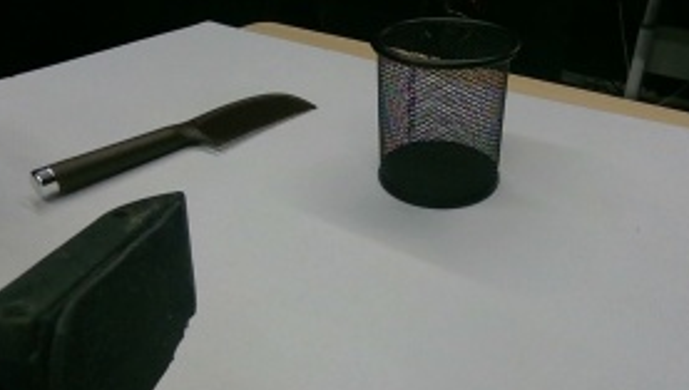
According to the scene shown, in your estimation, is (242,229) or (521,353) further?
(242,229)

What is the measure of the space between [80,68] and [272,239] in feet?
1.216

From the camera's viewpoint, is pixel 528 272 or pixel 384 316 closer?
pixel 384 316

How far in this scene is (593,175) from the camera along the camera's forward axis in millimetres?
365

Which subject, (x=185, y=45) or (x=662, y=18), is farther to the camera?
(x=662, y=18)

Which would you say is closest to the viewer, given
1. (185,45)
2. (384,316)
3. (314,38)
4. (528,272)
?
(384,316)

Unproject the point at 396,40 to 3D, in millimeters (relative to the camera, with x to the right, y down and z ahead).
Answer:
(33, -97, 335)

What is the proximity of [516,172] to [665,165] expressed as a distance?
0.111 m

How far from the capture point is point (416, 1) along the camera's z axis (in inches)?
65.65

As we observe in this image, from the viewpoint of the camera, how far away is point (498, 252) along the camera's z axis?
0.303 m

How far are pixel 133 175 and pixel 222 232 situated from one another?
0.102m

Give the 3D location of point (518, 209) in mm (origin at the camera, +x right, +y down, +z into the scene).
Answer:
(111, 10, 335)

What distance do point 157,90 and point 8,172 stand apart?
0.157 metres

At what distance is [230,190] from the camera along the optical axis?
14.65 inches

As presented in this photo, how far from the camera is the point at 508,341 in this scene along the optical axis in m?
0.250

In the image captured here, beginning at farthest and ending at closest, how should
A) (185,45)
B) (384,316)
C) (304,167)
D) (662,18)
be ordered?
(662,18)
(185,45)
(304,167)
(384,316)

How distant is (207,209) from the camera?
353 mm

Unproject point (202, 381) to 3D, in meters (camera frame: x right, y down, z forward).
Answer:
(-0.061, 0.081, 0.244)

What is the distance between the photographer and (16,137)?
17.63 inches

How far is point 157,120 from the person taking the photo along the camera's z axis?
0.467 metres

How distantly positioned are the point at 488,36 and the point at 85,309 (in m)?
0.317

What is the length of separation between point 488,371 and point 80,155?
11.76 inches

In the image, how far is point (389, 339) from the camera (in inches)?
10.08
